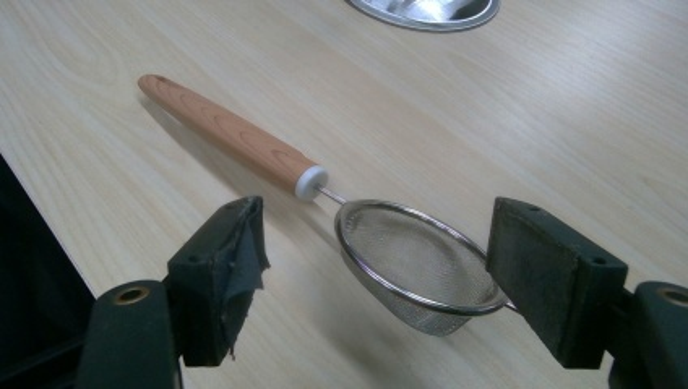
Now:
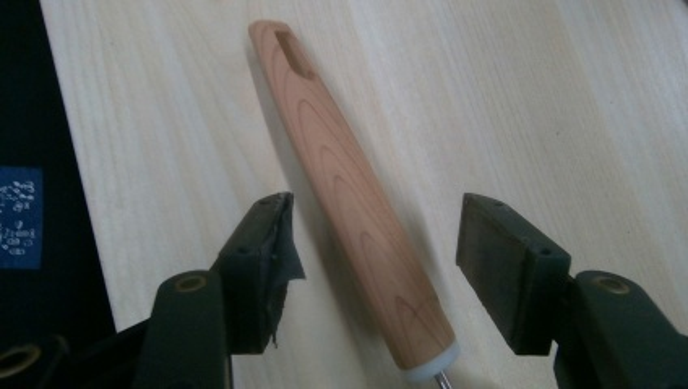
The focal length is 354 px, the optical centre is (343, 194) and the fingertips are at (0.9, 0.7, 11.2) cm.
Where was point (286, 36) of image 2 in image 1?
[164, 80]
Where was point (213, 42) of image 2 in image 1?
[115, 102]
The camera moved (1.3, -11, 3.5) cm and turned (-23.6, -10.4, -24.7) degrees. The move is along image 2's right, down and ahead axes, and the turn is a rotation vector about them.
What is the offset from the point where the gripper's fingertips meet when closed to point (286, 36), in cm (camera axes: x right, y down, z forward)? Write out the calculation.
In image 1: (164, 80)
Lens distortion: small
Corrected for the turn = (164, 80) rotated by (23.6, 10.4, 24.7) degrees = (309, -173)
Shift in y = -173 - 36 = -209 px
Pixels from centre = -173 - 194 = -367 px
Depth = (focal length × move down - pixels from centre × move ahead) / shift = (354 × (-11) - (-367) × 3.5) / (-209) = (-3894 - (-1284.5)) / (-209) = -2609.5 / (-209) = 12.5 cm
Right of the camera = (x - centre x) × depth / focal length = (286 - 343) × 12.5 / 354 = -2.0 cm
Down from the camera = (y - centre y) × depth / focal length = (36 - 194) × 12.5 / 354 = -5.6 cm
Offset = (right, down, depth) - fingertips = (-2.0, -5.6, 12.5) - (0.9, 0.7, 11.2) = (-2.9, -6.3, 1.3) cm
Between the fingers? no
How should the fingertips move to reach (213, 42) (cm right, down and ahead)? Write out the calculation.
In image 1: (115, 102)
Lens distortion: small
Corrected for the turn = (115, 102) rotated by (23.6, 10.4, 24.7) degrees = (249, -160)
Shift in y = -160 - 42 = -202 px
Pixels from centre = -160 - 194 = -354 px
Depth = (focal length × move down - pixels from centre × move ahead) / shift = (354 × (-11) - (-354) × 3.5) / (-202) = (-3894 - (-1239)) / (-202) = -2655 / (-202) = 13.1 cm
Right of the camera = (x - centre x) × depth / focal length = (213 - 343) × 13.1 / 354 = -4.8 cm
Down from the camera = (y - centre y) × depth / focal length = (42 - 194) × 13.1 / 354 = -5.6 cm
Offset = (right, down, depth) - fingertips = (-4.8, -5.6, 13.1) - (0.9, 0.7, 11.2) = (-5.7, -6.3, 1.9) cm
Between the fingers? no
